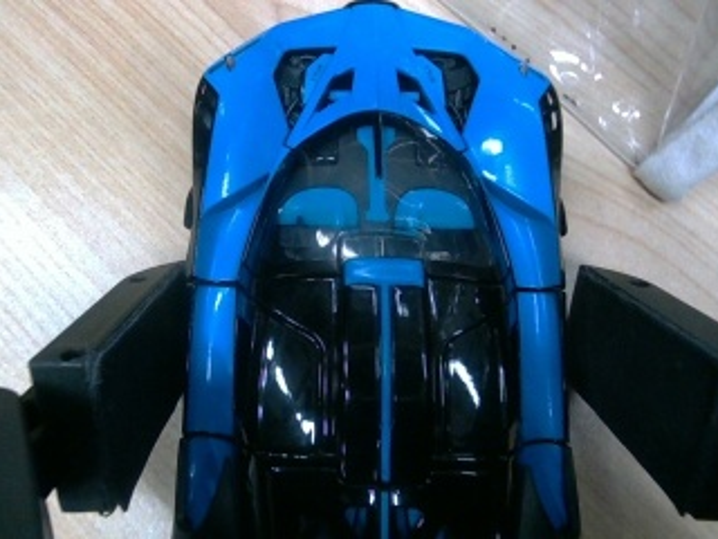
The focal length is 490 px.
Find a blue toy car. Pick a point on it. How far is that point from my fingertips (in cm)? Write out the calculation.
Where the fingertips would meet: at (367, 297), depth: about 11.2 cm
Blue toy car: at (373, 389), depth: about 6.5 cm
Ahead = object depth - fingertip depth = 6.5 - 11.2 = -4.7 cm
Right of the fingertips: about -0.3 cm
Down from the fingertips: about 1.0 cm
Distance = sqrt(ahead^2 + right^2 + down^2) = sqrt((-4.7)^2 + (-0.3)^2 + 1.0^2) = 4.8 cm
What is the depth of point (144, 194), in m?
0.110
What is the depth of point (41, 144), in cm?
11.3
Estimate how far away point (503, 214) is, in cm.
8.4
